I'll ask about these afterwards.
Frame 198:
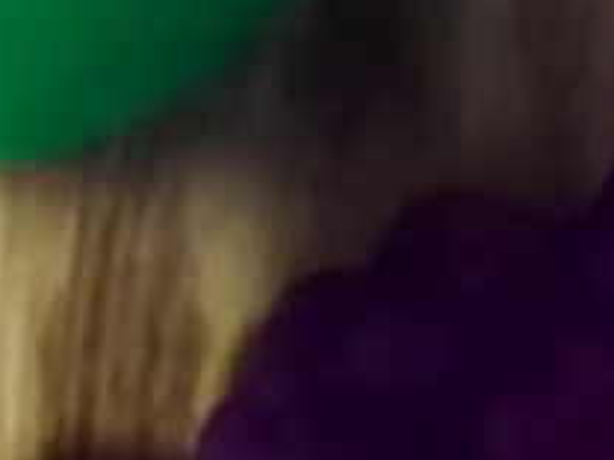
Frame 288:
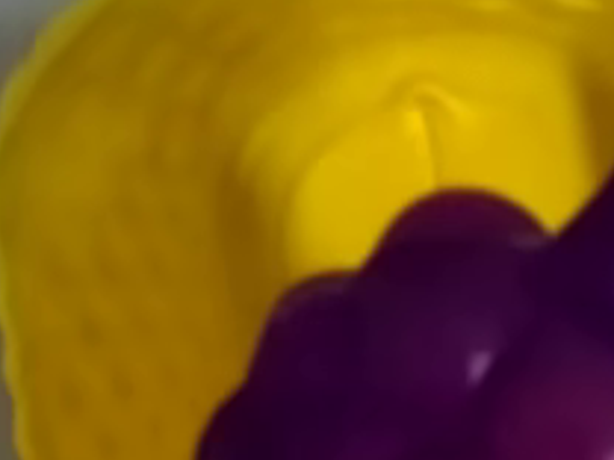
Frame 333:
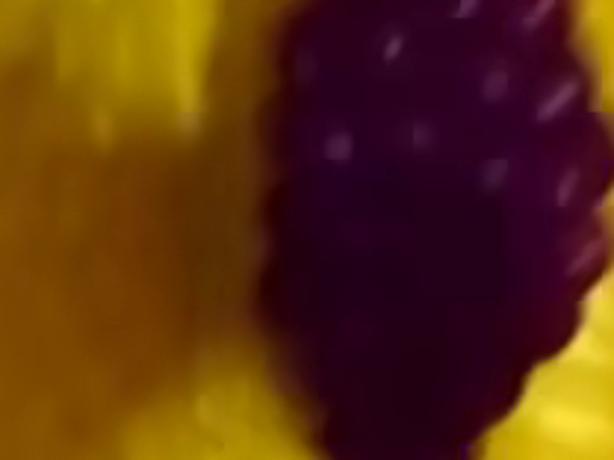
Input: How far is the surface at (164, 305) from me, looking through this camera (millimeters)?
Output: 234
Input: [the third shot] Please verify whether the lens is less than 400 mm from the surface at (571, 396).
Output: Yes
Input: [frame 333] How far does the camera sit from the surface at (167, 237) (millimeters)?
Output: 232
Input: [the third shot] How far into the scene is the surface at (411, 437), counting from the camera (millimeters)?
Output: 217
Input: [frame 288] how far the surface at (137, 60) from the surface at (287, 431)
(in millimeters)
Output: 174
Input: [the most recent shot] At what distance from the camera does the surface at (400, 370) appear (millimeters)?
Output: 212
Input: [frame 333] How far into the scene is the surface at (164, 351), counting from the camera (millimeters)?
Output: 234
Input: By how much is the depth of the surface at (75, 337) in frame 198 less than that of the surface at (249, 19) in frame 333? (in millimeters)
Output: 68
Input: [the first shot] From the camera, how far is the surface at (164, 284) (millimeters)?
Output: 155
